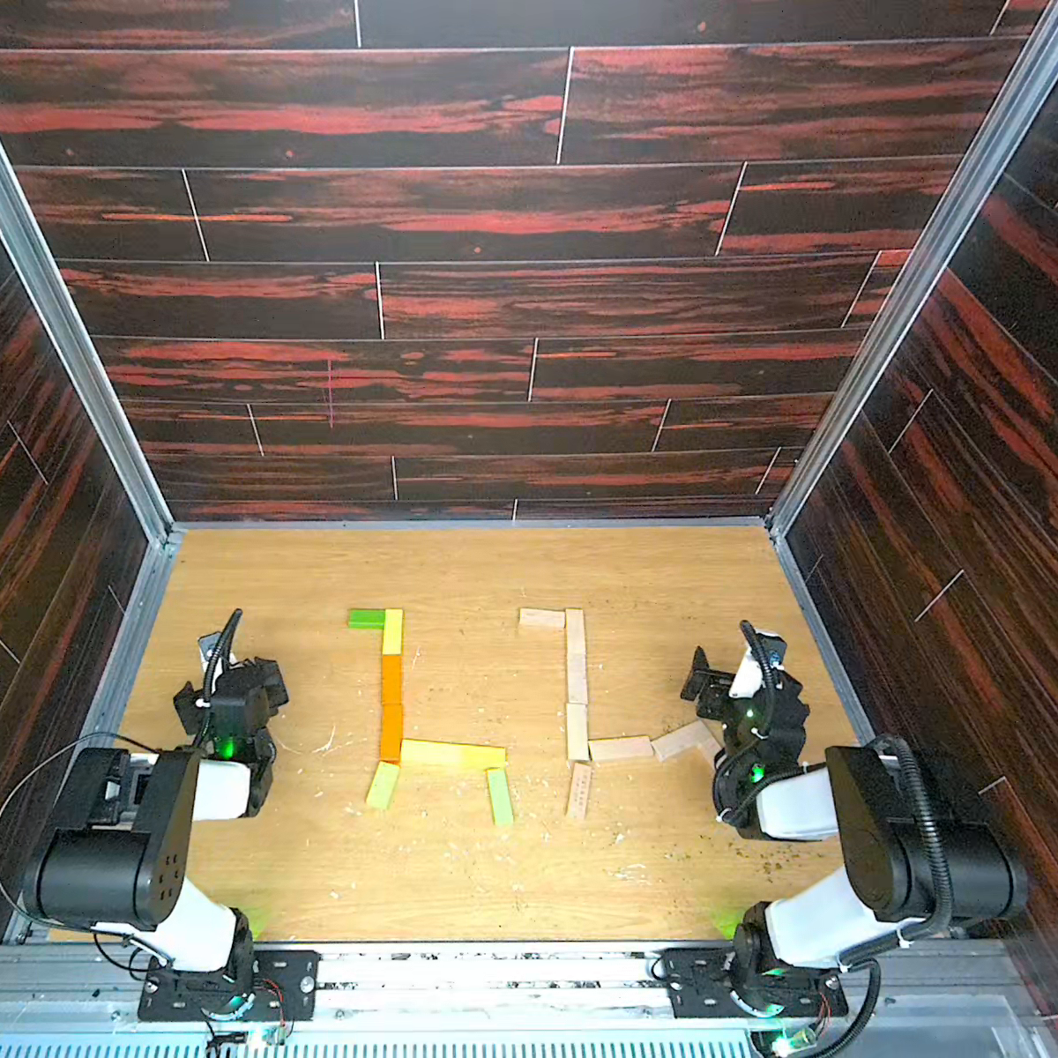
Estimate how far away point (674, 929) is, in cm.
79.1
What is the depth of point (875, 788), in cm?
49.7
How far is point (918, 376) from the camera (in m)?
0.897
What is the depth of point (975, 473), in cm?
79.1
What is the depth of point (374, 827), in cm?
87.4
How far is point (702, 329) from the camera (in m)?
0.946
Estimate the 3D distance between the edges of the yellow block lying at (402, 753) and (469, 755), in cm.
9.9
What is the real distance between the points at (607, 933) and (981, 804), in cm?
44.7
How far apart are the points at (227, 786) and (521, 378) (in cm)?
71.0
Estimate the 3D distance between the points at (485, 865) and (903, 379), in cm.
90.2
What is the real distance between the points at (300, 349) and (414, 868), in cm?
75.1
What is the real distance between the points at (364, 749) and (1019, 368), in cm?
93.3
